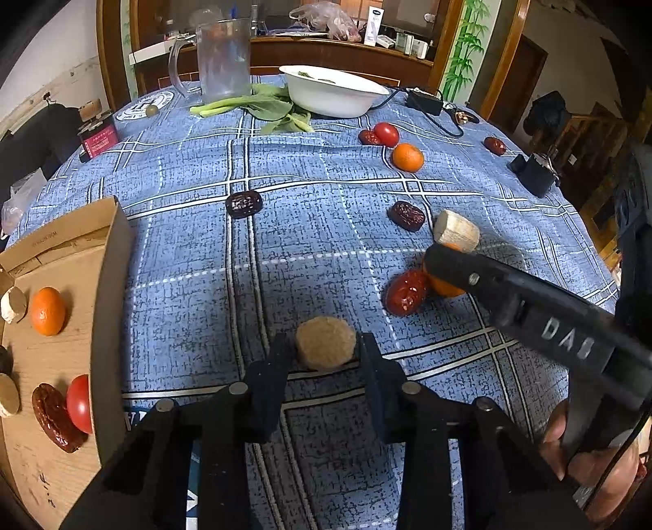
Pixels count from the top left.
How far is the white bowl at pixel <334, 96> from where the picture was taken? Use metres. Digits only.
0.242
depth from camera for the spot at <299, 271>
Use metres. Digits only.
0.152
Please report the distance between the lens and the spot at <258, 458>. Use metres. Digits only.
0.092
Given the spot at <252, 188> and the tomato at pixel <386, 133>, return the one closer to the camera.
spot at <252, 188>
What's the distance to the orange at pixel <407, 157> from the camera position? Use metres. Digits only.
0.222
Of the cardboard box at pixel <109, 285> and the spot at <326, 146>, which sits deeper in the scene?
spot at <326, 146>
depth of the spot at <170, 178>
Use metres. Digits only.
0.184
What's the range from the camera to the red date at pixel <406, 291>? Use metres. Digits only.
0.136
